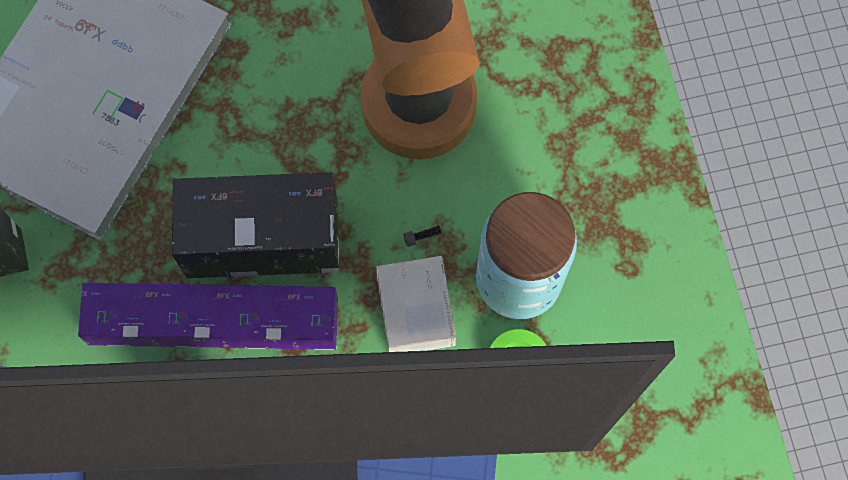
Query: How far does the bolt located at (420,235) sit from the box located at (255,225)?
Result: Straight line: 5.8 inches.
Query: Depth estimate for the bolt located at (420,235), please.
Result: That's 46.7 inches.
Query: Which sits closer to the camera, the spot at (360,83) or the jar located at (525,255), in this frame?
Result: It's the jar located at (525,255).
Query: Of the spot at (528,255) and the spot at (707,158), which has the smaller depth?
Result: Pretty sure it's the spot at (528,255).
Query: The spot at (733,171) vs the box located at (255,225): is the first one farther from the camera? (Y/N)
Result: Y
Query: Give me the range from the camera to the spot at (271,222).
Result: That's 44.0 inches.
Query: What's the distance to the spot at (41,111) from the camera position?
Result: I'd estimate 47.2 inches.
